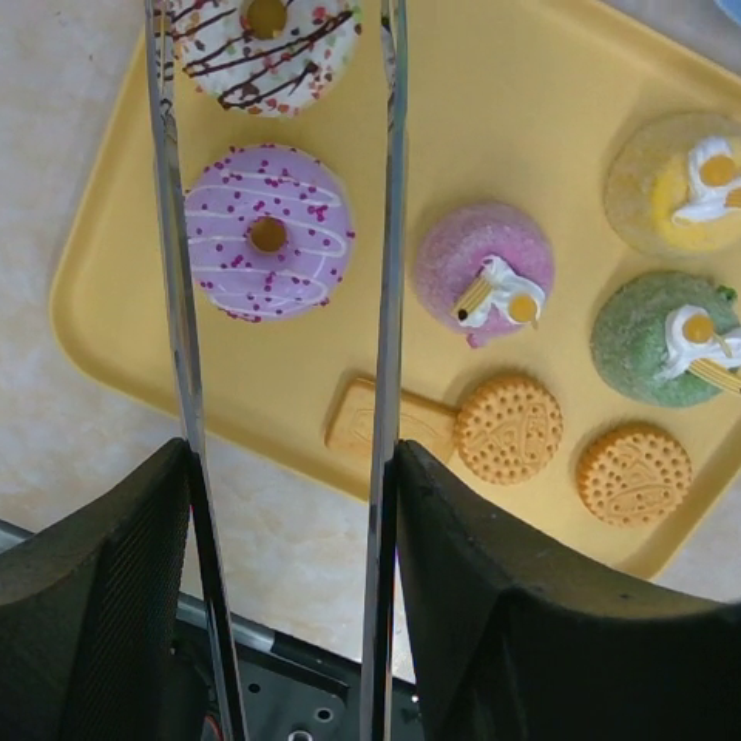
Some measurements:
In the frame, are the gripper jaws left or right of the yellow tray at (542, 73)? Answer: left
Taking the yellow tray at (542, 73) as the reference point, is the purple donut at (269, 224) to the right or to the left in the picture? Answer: left
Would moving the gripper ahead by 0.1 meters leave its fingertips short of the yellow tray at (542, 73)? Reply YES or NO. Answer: YES
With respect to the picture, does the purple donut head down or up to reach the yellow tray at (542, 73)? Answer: up
